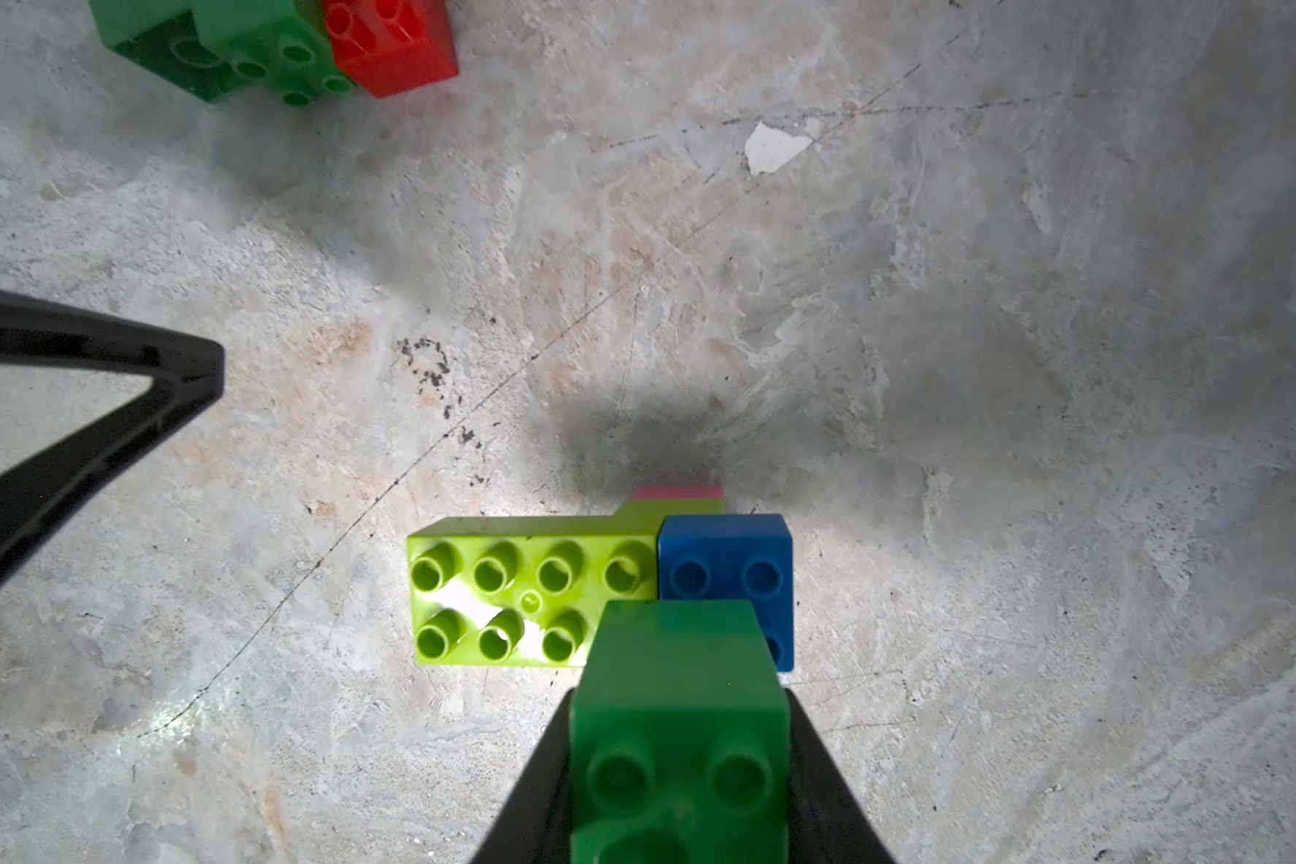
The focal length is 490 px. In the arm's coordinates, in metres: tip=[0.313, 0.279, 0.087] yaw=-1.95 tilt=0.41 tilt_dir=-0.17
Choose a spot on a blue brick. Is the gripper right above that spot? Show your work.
Blue brick: at (725, 580)
Spot straight below the gripper: (671, 716)
Offset right in the image ≈ 0.010 m
Offset up in the image ≈ 0.017 m
Image right, in the arm's axes = (cos(yaw), sin(yaw)) = (cos(-1.95), sin(-1.95)) = (-0.370, -0.929)
Image up, in the arm's axes = (-sin(yaw), cos(yaw)) = (0.929, -0.370)
Move = offset right × image right + offset up × image up = 0.010 × (-0.370, -0.929) + 0.017 × (0.929, -0.370) = (0.012, -0.016) m
Target = tip + move = (0.313, 0.279) + (0.012, -0.016) = (0.325, 0.263) m
Distance to move = √(0.012² + (-0.016)²) = 0.02000 m
Lined up (within 0.02 m)? 0.02000 ≥ 0.02, so no
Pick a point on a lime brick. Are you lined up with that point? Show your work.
Lime brick: at (532, 593)
Spot straight below the gripper: (671, 716)
Offset right in the image ≈ -0.039 m
Offset up in the image ≈ 0.010 m
Image right, in the arm's axes = (cos(yaw), sin(yaw)) = (cos(-1.95), sin(-1.95)) = (-0.370, -0.929)
Image up, in the arm's axes = (-sin(yaw), cos(yaw)) = (0.929, -0.370)
Move = offset right × image right + offset up × image up = -0.039 × (-0.370, -0.929) + 0.010 × (0.929, -0.370) = (0.024, 0.033) m
Target = tip + move = (0.313, 0.279) + (0.024, 0.033) = (0.337, 0.312) m
Distance to move = √(0.024² + 0.033²) = 0.041 m
Lined up (within 0.02 m)? 0.041 ≥ 0.02, so no
